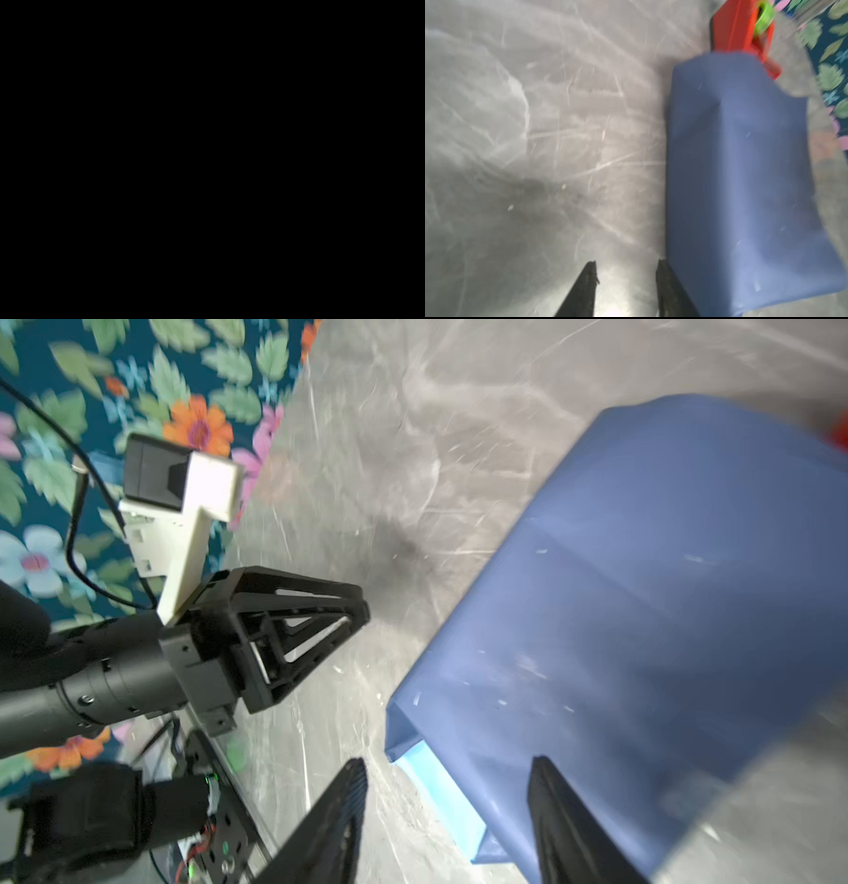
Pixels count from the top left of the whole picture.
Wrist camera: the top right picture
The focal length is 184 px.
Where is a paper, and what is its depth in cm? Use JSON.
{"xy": [740, 185], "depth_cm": 13.4}
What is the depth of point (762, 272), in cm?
12.1
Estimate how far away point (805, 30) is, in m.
0.577
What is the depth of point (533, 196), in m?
0.145
